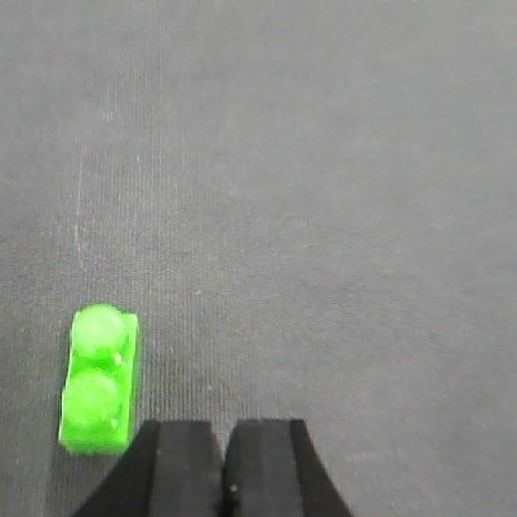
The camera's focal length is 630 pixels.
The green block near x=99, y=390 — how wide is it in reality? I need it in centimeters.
3.3 cm.
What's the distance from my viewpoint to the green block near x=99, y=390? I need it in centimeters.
29.7 cm.
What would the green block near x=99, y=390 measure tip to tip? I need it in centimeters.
7.1 cm.
